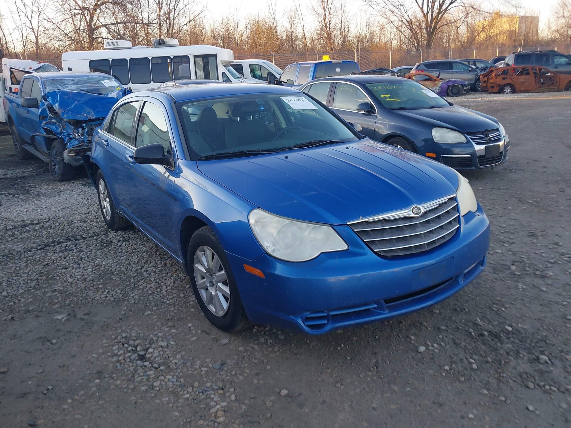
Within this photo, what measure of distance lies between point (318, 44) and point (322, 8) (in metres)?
2.81

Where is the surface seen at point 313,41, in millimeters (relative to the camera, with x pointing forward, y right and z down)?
(39296, 2287, -14218)

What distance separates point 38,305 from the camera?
154 inches

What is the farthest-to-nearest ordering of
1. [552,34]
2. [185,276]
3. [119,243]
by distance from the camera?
[552,34] → [119,243] → [185,276]

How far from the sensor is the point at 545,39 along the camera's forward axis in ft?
194

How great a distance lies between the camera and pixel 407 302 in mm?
2894

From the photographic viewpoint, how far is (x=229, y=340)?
129 inches

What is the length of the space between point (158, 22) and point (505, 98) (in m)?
21.2

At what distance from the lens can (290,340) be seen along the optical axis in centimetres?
326

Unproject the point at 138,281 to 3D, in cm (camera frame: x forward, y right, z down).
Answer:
(426, -130, 60)

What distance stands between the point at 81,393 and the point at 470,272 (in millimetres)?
2558

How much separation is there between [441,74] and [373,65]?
1291 centimetres

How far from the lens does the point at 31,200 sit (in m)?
7.11

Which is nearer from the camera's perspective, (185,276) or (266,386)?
(266,386)

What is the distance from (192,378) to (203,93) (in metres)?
2.45

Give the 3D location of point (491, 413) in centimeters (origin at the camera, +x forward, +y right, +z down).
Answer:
(248, 106, 103)

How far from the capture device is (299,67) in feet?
47.7

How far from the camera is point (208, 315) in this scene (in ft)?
11.3

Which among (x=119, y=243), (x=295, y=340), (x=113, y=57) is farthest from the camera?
(x=113, y=57)

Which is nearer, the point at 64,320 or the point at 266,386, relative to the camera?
the point at 266,386

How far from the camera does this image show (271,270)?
2760 millimetres

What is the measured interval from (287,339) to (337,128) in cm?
203
